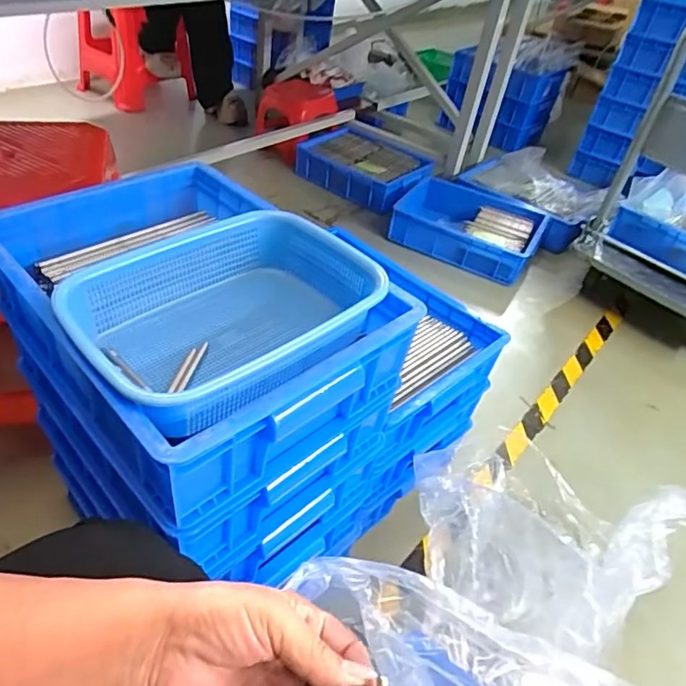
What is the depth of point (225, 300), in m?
0.489
